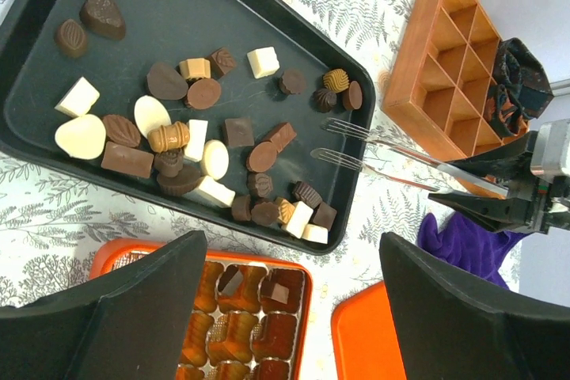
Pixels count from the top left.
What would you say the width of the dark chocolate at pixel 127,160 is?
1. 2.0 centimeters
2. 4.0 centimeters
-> 1
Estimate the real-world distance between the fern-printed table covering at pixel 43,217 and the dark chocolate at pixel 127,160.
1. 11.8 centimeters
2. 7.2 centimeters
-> 2
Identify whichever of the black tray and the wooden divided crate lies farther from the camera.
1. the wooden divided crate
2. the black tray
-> 1
